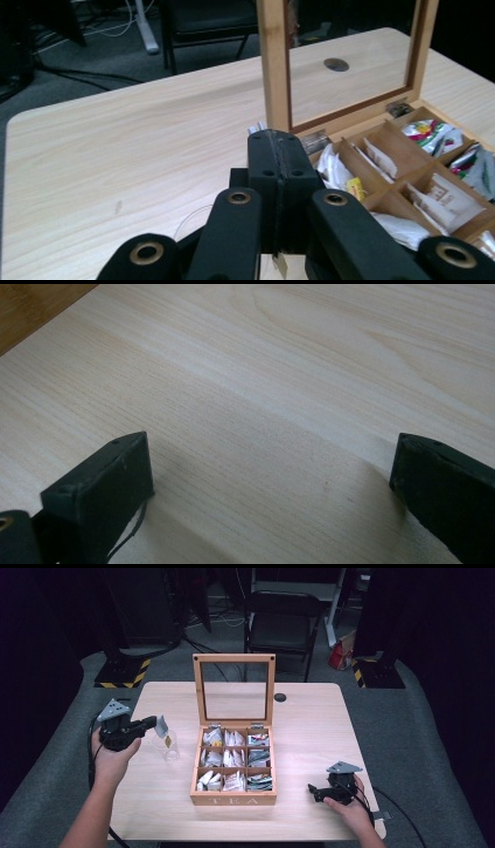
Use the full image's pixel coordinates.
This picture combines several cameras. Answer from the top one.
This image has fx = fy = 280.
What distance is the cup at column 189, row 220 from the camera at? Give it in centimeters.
Maybe 31.4 cm.
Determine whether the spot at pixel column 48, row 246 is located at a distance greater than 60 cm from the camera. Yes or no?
no
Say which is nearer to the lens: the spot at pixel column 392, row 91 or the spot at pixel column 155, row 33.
Going with the spot at pixel column 392, row 91.
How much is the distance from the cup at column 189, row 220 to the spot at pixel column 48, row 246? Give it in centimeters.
It's about 14.3 cm.
